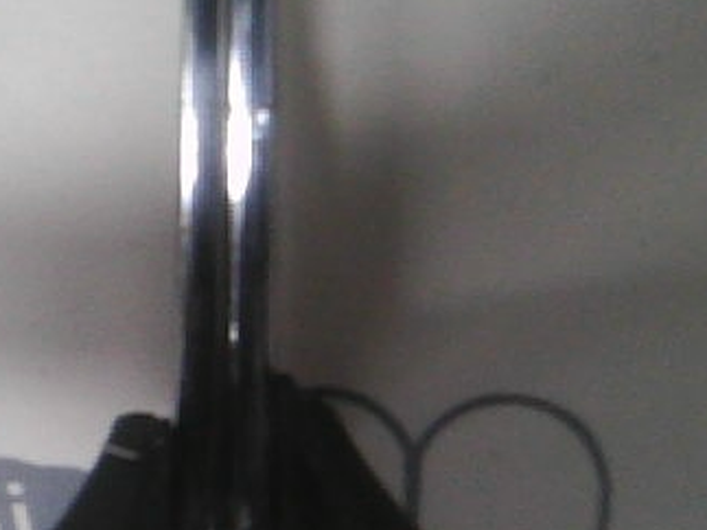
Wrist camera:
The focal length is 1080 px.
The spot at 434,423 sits 13cm from the camera.
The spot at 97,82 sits 12cm from the camera.
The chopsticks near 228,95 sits 12cm from the camera.
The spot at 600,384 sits 13cm from the camera.
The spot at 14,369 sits 13cm from the camera.
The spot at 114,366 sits 13cm from the camera.
